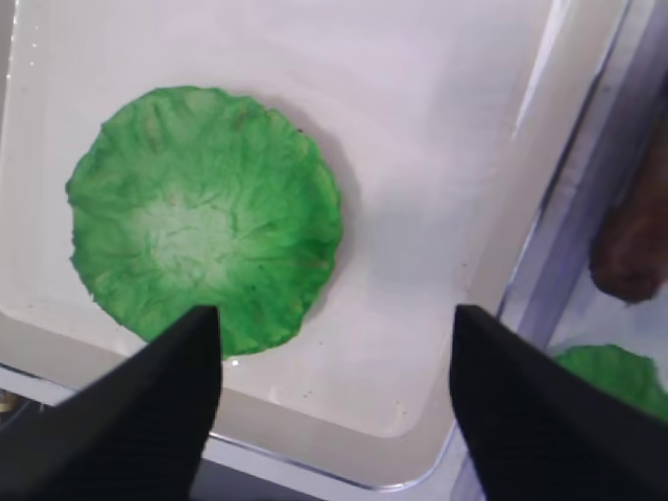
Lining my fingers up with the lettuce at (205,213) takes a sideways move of 5.6 centimeters to the left.
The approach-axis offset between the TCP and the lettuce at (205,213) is 10.6 centimeters.
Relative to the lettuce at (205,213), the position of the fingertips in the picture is lower.
